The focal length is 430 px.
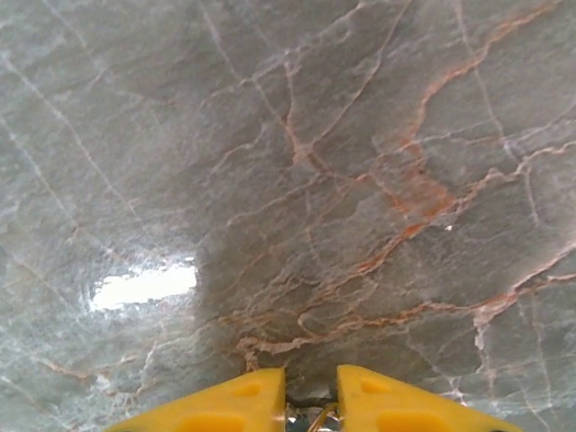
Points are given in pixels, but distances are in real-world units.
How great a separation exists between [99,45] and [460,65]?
0.057 meters

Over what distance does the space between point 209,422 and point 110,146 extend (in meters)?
0.050

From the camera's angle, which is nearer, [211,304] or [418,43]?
[418,43]

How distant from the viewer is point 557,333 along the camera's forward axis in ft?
0.274

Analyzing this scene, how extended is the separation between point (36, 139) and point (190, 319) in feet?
0.141

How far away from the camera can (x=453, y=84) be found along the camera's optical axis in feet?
0.221

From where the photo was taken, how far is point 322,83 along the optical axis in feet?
0.225

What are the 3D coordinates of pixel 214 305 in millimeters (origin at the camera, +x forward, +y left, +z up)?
(86, 15, -18)

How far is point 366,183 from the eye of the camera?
0.244 feet

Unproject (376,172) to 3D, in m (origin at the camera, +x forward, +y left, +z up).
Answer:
(0.074, -0.015, 0.007)

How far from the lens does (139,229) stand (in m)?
0.080

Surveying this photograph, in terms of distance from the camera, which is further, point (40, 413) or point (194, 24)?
point (40, 413)

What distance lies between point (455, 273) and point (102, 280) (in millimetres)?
68

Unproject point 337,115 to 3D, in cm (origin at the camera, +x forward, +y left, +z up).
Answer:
(7.0, -0.8, 1.6)

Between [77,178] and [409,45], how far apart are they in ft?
0.198

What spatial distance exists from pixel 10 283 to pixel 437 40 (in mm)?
90

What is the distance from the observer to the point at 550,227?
75mm

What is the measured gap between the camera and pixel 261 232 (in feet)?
0.259

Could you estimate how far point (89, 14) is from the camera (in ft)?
0.220

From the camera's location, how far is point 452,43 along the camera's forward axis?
65 mm

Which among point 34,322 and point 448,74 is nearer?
point 448,74
